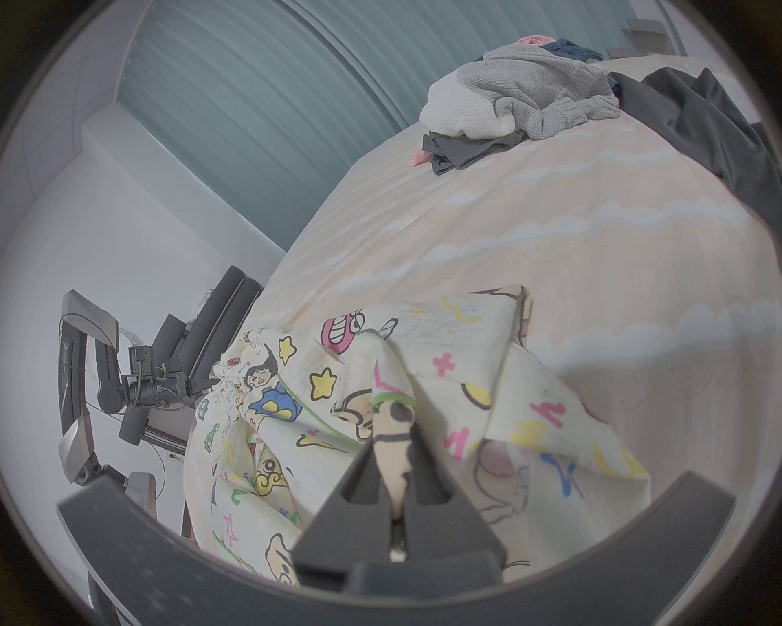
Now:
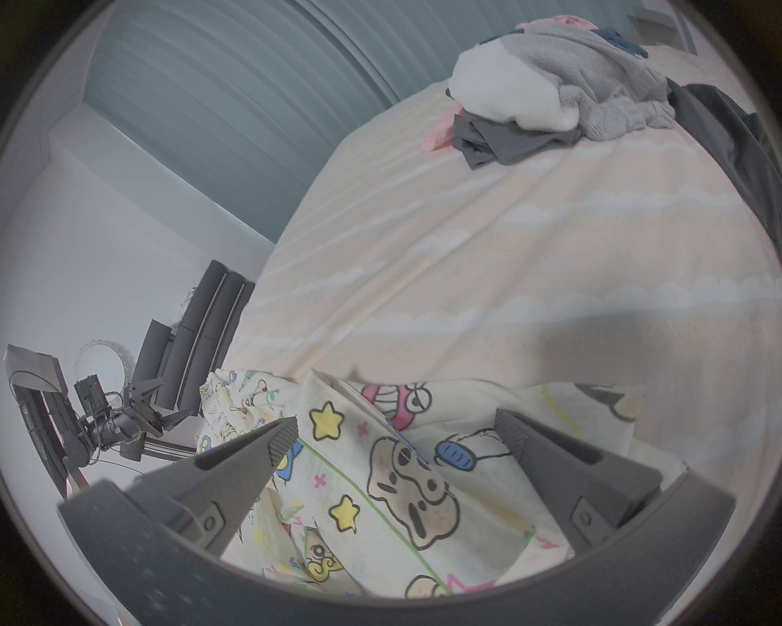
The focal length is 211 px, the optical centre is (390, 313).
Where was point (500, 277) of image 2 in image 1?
[430, 238]
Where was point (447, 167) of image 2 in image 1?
[421, 176]
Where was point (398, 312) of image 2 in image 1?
[363, 272]
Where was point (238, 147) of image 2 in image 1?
[261, 162]
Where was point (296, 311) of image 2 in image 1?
[297, 289]
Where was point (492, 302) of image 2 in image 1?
[421, 253]
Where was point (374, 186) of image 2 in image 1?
[370, 195]
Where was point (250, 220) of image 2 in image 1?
[269, 231]
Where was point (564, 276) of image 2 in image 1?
[473, 229]
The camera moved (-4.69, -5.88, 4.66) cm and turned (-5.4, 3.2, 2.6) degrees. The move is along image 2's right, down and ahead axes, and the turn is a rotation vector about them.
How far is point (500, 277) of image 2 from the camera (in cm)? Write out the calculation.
Match in image 1: (430, 238)
Lens distortion: too large to triangulate
Depth by eye ≈ 12.2 cm
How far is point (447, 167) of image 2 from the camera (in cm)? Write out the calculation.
Match in image 1: (421, 176)
Lens distortion: too large to triangulate
Depth by eye ≈ 21.5 cm
